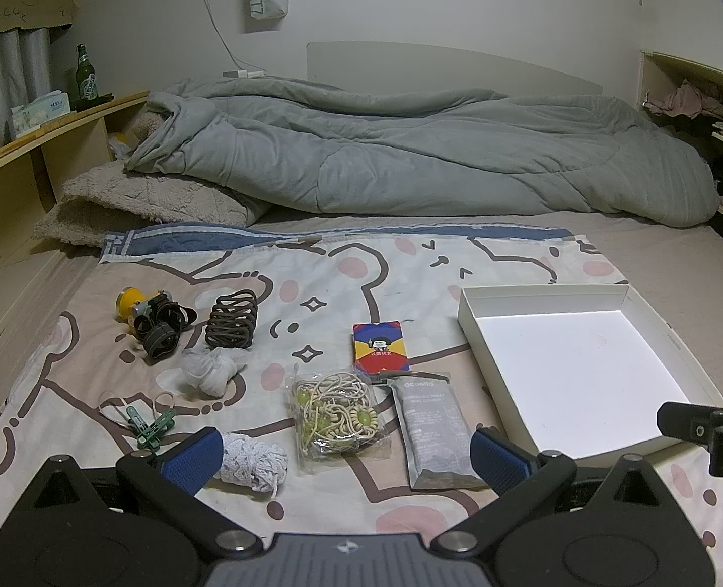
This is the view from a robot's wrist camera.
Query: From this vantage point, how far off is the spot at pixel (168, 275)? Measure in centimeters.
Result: approximately 58.7 cm
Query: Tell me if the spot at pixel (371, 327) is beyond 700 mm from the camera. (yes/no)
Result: no
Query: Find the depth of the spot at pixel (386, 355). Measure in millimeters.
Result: approximately 439 mm
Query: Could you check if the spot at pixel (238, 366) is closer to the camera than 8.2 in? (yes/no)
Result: no
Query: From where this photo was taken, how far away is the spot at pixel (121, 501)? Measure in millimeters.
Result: approximately 73 mm
